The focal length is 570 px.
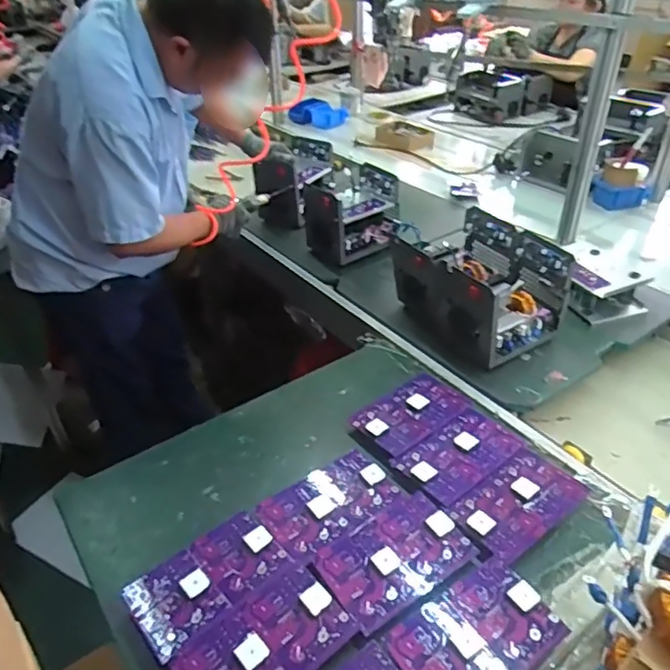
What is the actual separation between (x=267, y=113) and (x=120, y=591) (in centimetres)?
218.1

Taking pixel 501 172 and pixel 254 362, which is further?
pixel 254 362

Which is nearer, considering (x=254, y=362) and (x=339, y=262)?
(x=339, y=262)

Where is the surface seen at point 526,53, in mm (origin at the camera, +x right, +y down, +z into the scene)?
(827, -1220, 2489)

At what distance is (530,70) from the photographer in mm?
2474

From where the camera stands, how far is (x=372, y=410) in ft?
3.396

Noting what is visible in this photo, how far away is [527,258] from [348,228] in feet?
1.498

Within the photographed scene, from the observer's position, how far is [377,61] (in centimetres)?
260.2

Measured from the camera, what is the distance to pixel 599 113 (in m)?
1.341

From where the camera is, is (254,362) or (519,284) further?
(254,362)

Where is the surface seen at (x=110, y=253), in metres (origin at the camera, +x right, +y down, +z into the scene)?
(-0.494, -0.180, 1.266)

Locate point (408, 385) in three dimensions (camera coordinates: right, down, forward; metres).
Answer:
(0.139, 0.094, 1.084)

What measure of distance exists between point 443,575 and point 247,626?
26.4 centimetres

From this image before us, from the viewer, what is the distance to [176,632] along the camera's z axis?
709mm

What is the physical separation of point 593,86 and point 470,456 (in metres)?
0.937

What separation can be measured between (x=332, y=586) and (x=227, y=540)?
0.166 meters

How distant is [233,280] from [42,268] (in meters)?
0.904

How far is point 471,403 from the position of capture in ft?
3.423

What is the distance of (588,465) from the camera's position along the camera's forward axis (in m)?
0.960

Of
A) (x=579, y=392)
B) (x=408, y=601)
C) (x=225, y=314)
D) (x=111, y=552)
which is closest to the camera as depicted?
(x=408, y=601)

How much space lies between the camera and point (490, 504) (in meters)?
0.858

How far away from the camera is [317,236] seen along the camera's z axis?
1509 mm

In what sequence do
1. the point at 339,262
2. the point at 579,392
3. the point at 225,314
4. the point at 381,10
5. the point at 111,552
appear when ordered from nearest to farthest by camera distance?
the point at 111,552, the point at 579,392, the point at 339,262, the point at 381,10, the point at 225,314
